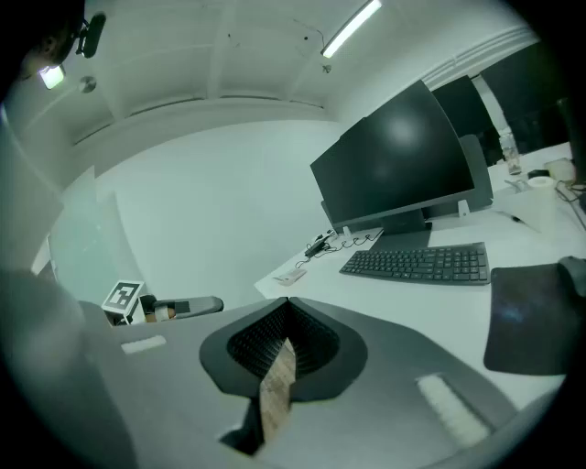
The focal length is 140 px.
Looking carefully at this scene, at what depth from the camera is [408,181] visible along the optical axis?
300 millimetres

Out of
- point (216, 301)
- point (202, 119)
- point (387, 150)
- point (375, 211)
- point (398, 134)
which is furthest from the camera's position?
point (202, 119)

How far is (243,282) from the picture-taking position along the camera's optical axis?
1193 millimetres

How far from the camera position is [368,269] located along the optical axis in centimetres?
37.0

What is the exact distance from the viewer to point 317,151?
5.503 feet

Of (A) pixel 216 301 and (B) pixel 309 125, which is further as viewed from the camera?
(B) pixel 309 125

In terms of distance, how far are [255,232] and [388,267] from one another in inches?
45.47

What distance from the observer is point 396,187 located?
1.094 ft

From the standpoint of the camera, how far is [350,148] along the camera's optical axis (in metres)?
0.39

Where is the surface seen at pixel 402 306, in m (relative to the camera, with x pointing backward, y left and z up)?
(-0.219, -0.220, -0.148)

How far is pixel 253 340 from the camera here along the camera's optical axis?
66mm

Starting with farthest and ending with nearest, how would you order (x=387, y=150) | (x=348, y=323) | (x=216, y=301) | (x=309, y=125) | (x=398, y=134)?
1. (x=309, y=125)
2. (x=387, y=150)
3. (x=398, y=134)
4. (x=216, y=301)
5. (x=348, y=323)

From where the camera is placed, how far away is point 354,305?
0.974 ft

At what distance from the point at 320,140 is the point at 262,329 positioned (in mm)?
2192

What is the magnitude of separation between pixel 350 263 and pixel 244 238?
3.395 ft

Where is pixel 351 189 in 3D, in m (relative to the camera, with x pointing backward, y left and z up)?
(-0.463, -0.205, 0.159)

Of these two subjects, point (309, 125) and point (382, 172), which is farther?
point (309, 125)

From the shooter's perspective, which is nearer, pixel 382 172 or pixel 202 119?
pixel 382 172

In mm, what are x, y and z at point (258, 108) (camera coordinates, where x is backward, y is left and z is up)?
(-1497, 488, 1728)

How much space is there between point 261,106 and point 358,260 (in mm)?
2271

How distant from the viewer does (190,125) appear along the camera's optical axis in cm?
113.2

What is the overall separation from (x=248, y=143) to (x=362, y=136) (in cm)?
145.5

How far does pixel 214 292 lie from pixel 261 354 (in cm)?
132.3
